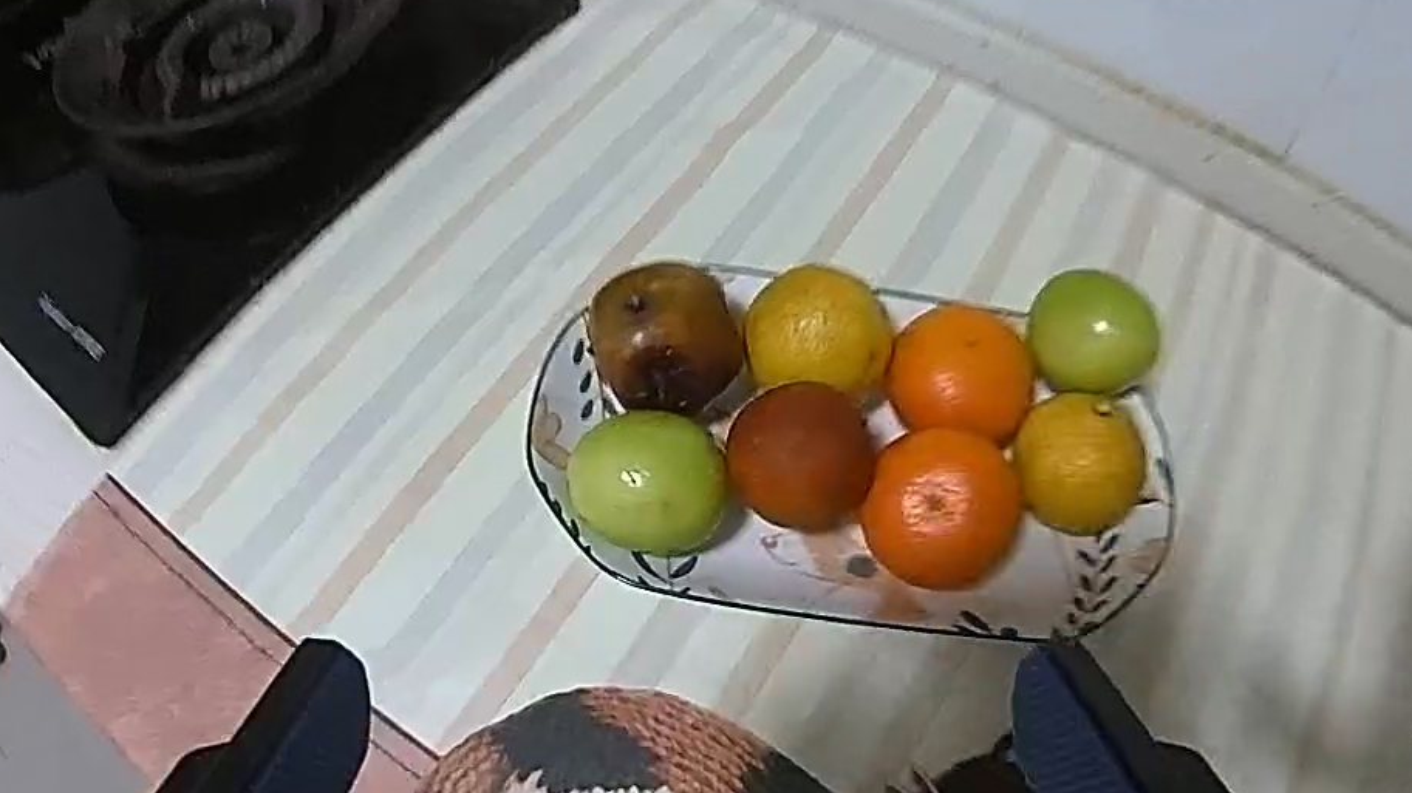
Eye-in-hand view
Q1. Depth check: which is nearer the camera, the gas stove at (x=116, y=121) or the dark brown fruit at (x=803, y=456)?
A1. dark brown fruit

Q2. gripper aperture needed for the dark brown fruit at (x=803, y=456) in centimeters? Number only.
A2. 5.4

